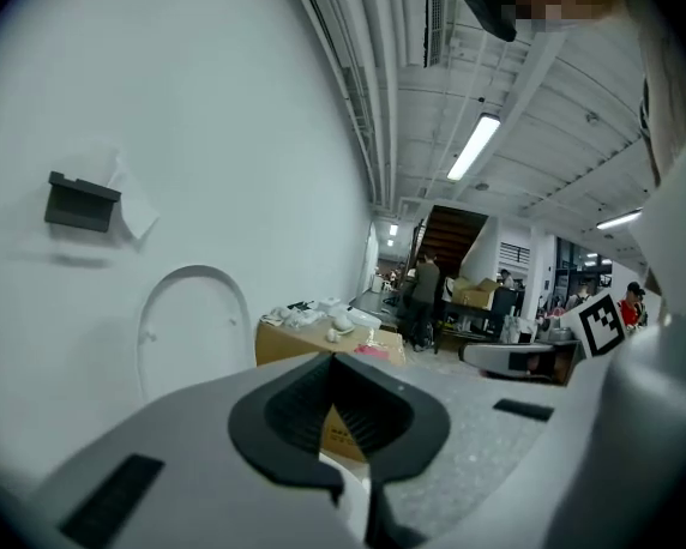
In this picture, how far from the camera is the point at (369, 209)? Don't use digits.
Three hundred fifty-three centimetres.
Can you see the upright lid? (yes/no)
Yes.
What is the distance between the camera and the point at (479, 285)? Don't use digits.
Three hundred twenty-one centimetres.
